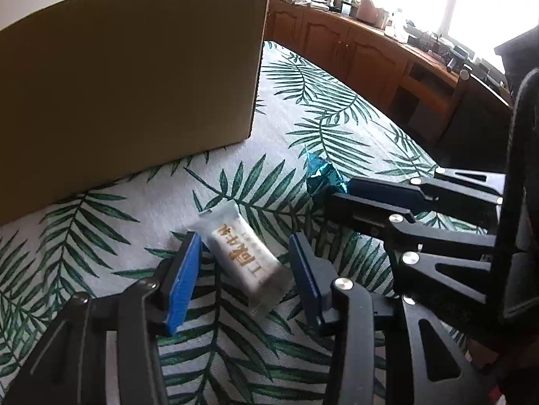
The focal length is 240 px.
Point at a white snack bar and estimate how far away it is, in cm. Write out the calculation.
Location: (245, 258)
Edges: (224, 269), (262, 242)
Span in pixels = sqrt((262 - 224)^2 + (269 - 242)^2) = 47 px
Actual span: about 2.3 cm
Depth = focal length * actual span / span in pixels = 240 * 2.3 / 47 = 11.7 cm
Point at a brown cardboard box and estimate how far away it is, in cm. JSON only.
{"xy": [106, 84], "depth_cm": 9.7}
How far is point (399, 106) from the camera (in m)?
1.033
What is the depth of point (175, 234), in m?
0.129
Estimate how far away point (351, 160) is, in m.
0.184
